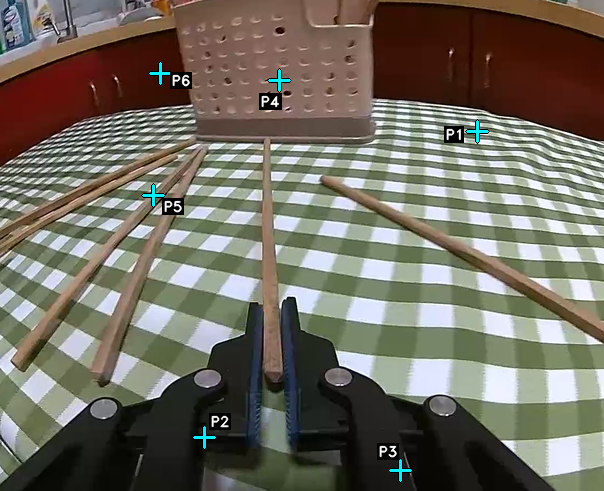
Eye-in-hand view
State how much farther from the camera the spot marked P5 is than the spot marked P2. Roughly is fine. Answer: Depth difference is 16 cm.
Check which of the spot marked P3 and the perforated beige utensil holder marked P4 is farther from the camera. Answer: The perforated beige utensil holder marked P4, by depth.
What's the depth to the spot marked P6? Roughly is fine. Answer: About 76 cm.
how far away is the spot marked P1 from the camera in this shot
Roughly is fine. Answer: Somewhere near 31 cm.
